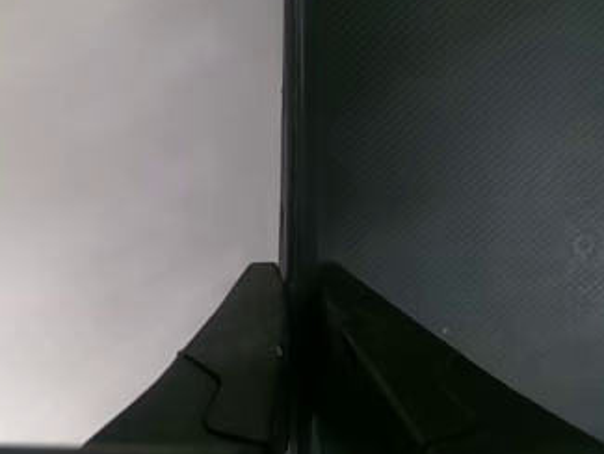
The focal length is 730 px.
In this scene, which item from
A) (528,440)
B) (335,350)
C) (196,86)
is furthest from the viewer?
(196,86)

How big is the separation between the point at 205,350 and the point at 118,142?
0.08 metres

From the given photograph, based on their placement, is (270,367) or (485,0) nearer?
(270,367)

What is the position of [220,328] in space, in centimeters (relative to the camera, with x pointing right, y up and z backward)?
(-0.9, -1.1, -8.0)

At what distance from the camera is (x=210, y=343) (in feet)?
0.25

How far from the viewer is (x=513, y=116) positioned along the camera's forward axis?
0.15 metres

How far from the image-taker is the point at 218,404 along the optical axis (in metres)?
0.06

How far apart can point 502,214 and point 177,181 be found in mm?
65

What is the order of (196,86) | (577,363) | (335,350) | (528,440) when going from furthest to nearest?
(577,363), (196,86), (335,350), (528,440)

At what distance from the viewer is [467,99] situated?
145mm

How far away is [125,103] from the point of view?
137 mm

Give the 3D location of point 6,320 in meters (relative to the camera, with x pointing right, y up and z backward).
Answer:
(-0.061, -0.020, -0.147)

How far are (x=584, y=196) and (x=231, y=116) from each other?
7.3 centimetres

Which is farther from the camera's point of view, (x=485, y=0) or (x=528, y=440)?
(x=485, y=0)

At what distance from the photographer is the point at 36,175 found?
13.9cm

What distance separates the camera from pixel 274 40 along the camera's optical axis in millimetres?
138

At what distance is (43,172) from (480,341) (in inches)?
3.74

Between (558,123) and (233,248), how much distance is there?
6.9 cm

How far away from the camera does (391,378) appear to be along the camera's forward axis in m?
0.07

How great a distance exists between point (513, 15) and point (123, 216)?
0.09 m

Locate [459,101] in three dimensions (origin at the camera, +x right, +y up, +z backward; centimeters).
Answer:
(3.0, 2.5, -14.5)

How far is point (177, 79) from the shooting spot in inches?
5.38

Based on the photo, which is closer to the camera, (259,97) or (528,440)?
(528,440)
